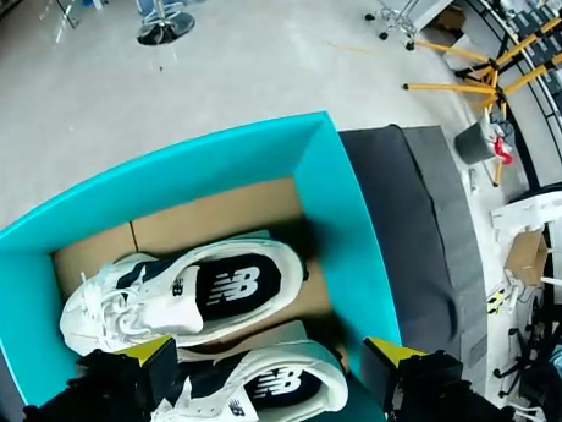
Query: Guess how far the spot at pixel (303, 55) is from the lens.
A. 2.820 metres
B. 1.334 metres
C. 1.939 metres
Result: B.
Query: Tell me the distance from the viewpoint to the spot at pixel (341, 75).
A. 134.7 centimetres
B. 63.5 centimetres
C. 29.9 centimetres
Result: A.
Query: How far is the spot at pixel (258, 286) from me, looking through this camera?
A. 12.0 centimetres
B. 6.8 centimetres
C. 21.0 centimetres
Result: C.
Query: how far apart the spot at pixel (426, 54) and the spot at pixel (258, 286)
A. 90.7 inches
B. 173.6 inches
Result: A.
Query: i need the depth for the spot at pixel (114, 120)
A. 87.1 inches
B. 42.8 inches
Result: B.
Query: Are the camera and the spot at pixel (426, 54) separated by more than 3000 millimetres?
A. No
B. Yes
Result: A.
